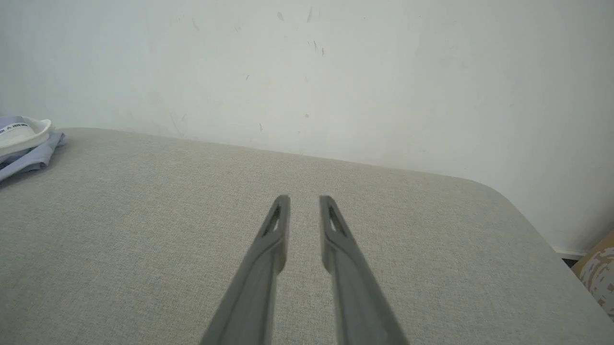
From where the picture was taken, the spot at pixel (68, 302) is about 220mm away.
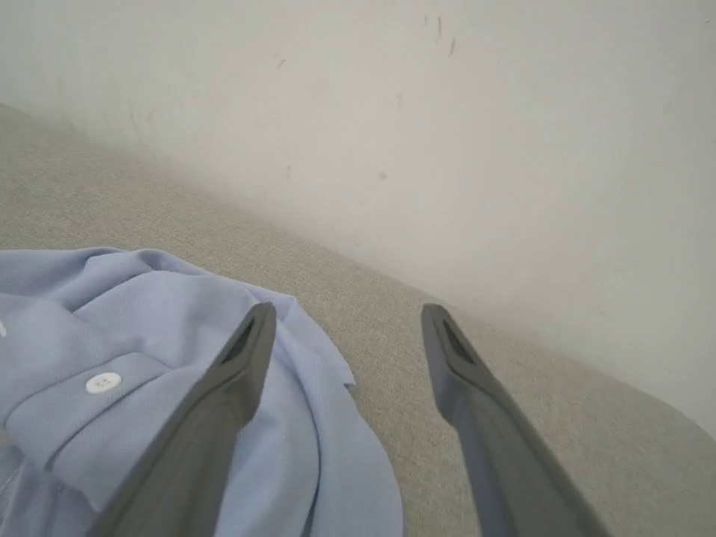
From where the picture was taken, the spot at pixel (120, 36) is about 489mm away.
